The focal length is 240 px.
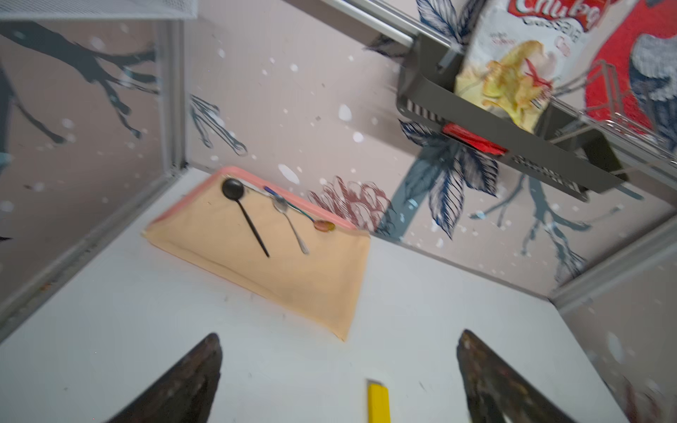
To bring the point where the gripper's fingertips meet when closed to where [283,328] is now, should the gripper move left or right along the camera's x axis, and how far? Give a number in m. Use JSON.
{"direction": "left", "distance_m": 0.089}

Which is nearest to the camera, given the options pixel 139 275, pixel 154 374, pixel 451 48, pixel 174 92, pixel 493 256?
pixel 154 374

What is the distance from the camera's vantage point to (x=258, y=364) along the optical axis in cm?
34.5

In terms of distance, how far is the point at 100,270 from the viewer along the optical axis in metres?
0.352

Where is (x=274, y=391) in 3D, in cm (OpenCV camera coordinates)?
(-8.7, 24.0, 33.0)

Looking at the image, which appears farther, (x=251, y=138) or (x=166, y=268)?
(x=251, y=138)

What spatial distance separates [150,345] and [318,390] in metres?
0.238

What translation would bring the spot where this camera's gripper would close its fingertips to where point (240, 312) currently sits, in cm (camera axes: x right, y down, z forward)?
(-15.7, 10.9, 28.9)

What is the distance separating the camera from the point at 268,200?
0.581 meters

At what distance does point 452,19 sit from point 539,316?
29.78 inches

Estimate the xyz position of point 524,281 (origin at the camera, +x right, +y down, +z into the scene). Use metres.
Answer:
(0.604, 0.222, 0.763)

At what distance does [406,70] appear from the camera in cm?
41.7

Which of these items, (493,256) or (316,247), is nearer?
(316,247)

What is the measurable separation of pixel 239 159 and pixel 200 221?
0.198 m

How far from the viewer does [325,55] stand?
1.549 ft

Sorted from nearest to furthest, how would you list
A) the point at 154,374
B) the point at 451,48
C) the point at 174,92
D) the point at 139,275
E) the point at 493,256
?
the point at 154,374 < the point at 139,275 < the point at 451,48 < the point at 174,92 < the point at 493,256

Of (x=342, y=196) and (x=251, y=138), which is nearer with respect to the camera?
(x=251, y=138)

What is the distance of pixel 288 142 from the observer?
22.67 inches

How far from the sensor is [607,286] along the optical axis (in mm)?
662

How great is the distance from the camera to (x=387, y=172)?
604mm

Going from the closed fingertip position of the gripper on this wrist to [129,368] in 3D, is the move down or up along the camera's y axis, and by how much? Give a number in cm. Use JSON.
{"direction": "down", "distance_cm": 13.5}

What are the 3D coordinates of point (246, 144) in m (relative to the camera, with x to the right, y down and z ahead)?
(-0.222, -0.146, 0.584)

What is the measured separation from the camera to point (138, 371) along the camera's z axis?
0.293 metres

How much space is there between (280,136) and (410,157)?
1.040 ft

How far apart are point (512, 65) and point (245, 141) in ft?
1.784

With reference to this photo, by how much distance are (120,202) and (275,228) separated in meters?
0.307

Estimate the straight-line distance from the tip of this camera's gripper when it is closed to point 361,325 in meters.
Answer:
0.390
